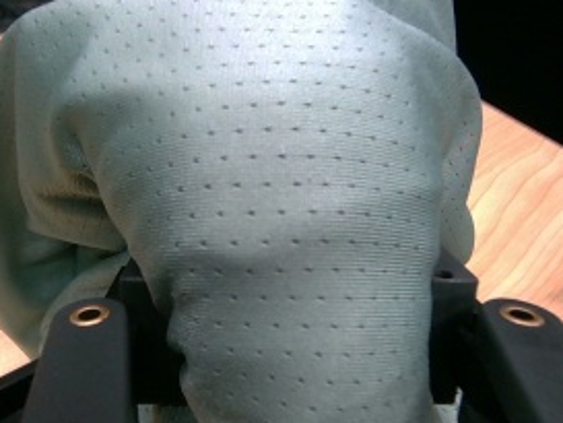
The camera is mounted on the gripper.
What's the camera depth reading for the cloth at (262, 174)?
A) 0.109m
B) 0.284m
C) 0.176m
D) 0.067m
D
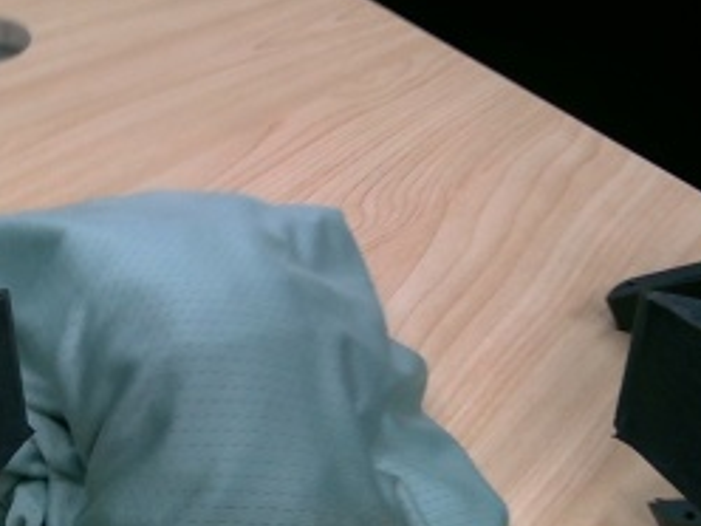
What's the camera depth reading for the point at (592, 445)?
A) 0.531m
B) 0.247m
B
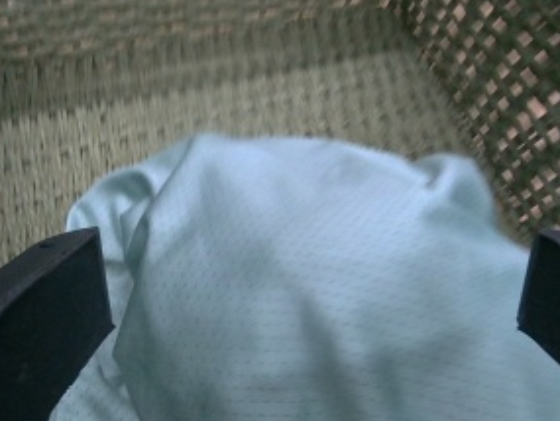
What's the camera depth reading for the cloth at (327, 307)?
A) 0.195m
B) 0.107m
B
